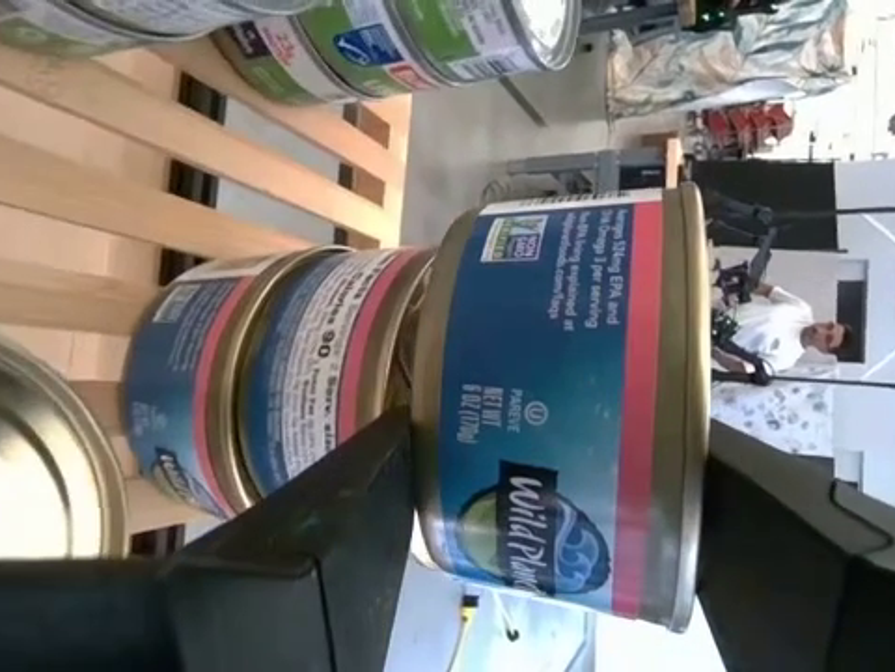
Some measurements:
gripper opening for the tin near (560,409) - 0.044 meters
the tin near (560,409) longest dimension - 0.066 meters
